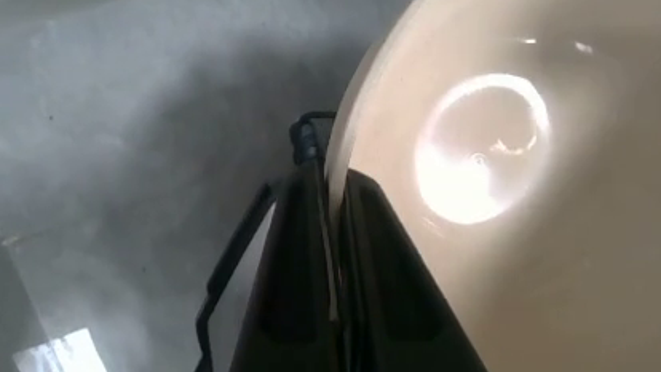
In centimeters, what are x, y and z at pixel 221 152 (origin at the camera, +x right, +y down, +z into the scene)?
(-14.0, -4.2, 66.3)

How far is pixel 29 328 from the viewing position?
636 mm

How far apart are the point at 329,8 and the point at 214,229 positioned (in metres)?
0.314

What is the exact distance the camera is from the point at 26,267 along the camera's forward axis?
643 mm

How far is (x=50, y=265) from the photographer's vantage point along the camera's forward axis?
648 mm

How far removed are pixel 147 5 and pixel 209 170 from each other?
20.9 cm

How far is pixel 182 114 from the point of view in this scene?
2.112 ft

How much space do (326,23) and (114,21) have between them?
0.832 ft

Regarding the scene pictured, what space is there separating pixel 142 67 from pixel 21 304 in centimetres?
33.9

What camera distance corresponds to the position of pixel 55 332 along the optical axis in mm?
666

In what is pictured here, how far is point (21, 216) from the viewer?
0.629 metres

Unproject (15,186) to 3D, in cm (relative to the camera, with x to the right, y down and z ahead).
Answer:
(-39.1, 0.0, 62.0)

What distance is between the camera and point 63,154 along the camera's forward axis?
625mm

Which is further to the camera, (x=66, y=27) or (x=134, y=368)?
(x=134, y=368)

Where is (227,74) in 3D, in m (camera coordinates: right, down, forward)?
(-0.128, -0.137, 0.645)

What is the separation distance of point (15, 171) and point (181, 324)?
289 millimetres

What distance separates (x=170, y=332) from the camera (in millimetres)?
697

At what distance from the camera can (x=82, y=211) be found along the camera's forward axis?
64.3 centimetres

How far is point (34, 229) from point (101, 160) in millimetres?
125

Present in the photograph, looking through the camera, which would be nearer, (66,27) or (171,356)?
(66,27)
